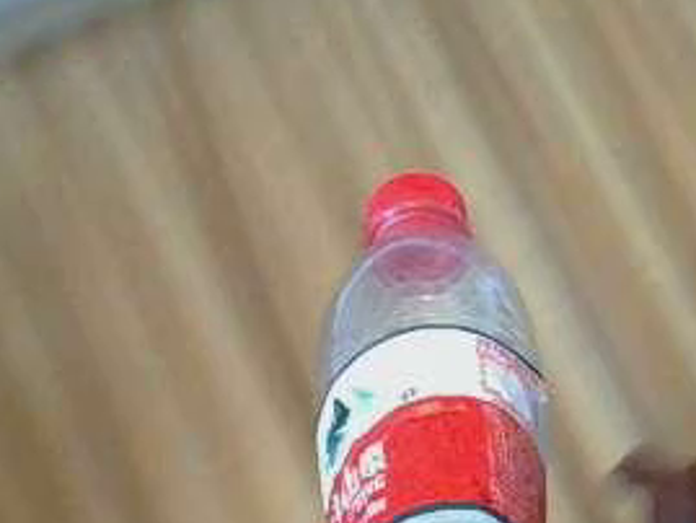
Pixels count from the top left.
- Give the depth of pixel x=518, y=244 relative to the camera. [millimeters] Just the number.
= 2195
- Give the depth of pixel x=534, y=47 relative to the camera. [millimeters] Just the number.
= 2378
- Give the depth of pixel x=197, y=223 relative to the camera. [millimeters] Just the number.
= 2254
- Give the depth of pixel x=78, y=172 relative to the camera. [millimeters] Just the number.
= 2291
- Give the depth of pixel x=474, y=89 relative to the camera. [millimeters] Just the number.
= 2348
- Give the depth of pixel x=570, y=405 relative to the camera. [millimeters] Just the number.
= 2084
